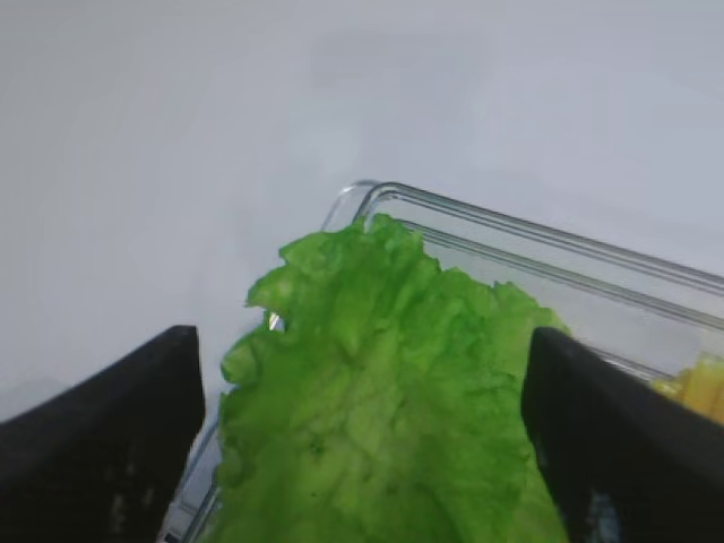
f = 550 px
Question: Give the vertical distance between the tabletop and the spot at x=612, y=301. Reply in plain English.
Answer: The spot at x=612, y=301 is 0.033m above the tabletop.

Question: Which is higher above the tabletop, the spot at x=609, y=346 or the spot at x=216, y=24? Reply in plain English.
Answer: The one that's higher is the spot at x=609, y=346.

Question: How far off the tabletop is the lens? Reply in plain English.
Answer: The camera is 0.220m above the tabletop.

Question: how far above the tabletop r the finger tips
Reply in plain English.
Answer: The tool tip's height over the tabletop is 0.101m.

